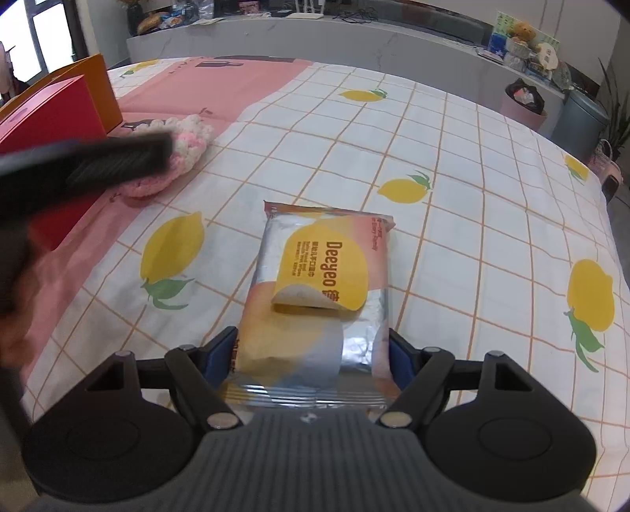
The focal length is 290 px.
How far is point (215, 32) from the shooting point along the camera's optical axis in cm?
136.3

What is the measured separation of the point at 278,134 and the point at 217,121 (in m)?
0.081

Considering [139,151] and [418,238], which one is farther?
[418,238]

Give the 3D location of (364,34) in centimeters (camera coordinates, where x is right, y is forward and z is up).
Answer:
(27.1, 113.9, 117.3)

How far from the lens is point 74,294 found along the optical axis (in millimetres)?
166

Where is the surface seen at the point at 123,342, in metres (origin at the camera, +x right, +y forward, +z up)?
(-0.114, 0.150, -0.046)

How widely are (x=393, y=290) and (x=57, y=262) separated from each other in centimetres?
26.4

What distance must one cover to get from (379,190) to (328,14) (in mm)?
1718

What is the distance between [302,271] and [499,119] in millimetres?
387

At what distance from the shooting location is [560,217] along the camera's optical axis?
0.213 metres

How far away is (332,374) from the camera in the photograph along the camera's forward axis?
104mm

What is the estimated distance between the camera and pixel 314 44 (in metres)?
1.278

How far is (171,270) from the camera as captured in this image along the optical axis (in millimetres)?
179

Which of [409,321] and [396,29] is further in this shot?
[396,29]

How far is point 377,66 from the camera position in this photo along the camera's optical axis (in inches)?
49.48

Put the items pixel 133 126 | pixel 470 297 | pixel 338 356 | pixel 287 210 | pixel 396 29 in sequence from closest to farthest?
pixel 338 356
pixel 287 210
pixel 470 297
pixel 133 126
pixel 396 29

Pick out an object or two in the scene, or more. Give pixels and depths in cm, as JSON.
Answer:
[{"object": "wipes pack", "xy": [321, 284], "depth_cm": 11.9}]

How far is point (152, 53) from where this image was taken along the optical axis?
1609 mm
